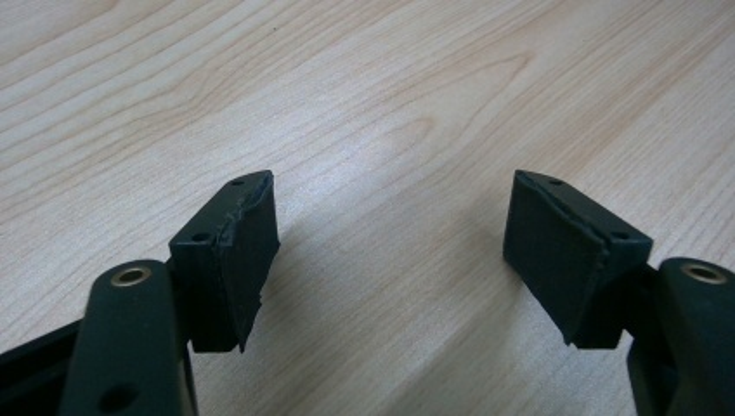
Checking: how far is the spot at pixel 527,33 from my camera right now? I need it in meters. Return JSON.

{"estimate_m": 0.147}

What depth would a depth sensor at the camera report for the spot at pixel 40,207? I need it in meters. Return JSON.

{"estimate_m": 0.112}

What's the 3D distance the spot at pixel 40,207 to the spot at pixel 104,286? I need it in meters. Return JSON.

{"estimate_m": 0.075}

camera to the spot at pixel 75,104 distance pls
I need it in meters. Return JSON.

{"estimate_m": 0.129}

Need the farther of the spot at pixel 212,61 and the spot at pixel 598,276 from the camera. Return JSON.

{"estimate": "spot at pixel 212,61"}

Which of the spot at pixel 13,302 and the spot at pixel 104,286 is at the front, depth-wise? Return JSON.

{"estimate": "spot at pixel 104,286"}

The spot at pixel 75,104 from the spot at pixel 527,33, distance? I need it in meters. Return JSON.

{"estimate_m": 0.168}

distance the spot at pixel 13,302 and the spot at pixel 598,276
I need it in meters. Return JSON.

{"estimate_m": 0.141}

